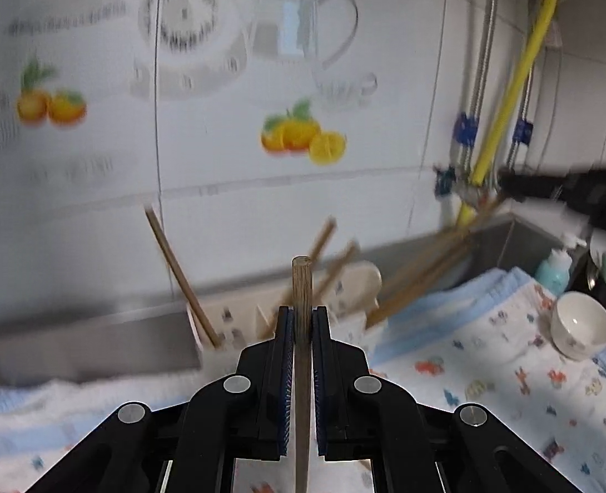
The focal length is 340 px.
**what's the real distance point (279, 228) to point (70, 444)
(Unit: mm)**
About 349 mm.

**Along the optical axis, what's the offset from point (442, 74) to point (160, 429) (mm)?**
About -307 mm.

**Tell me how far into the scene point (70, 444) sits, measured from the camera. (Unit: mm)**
About 262 mm.

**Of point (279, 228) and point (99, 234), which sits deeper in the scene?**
Point (279, 228).

